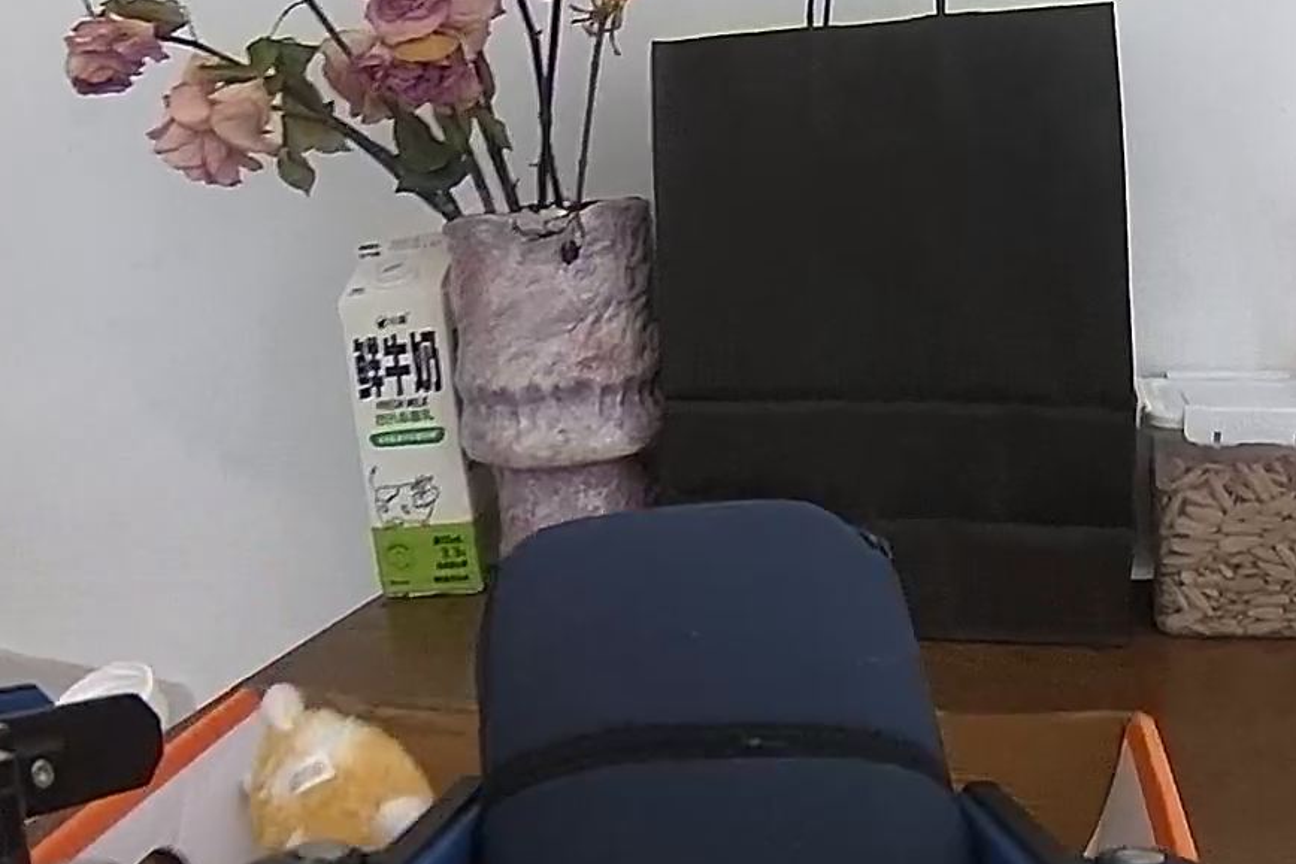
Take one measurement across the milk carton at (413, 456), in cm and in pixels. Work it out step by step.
Physical size ~ 23.4 cm
Edge pixels: (388, 242), (430, 593)
Apparent size = sqrt((430 - 388)**2 + (593 - 242)**2) = 354 px
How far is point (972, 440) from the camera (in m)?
0.560
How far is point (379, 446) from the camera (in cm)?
69.7
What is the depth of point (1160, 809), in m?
0.287
